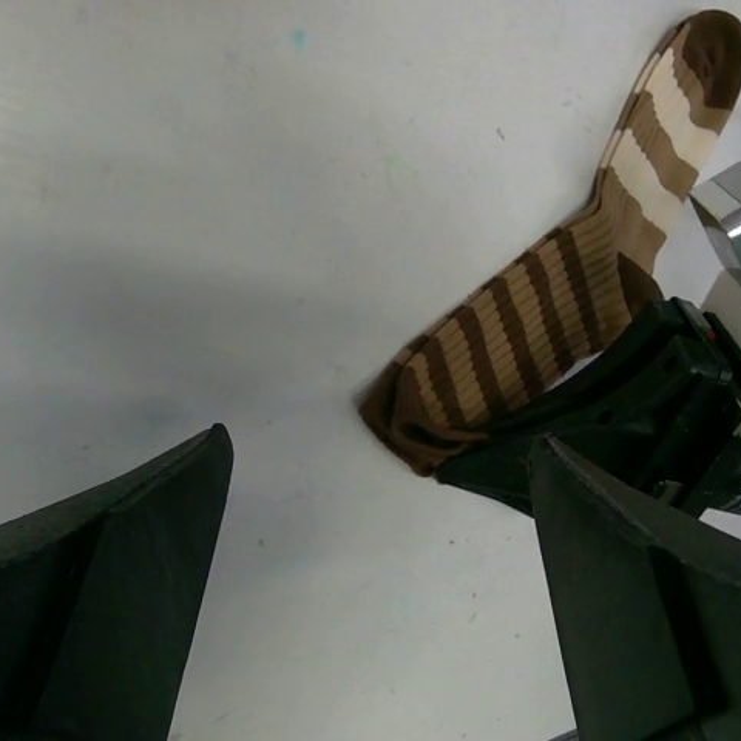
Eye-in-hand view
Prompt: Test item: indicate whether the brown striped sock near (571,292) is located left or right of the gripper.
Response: right

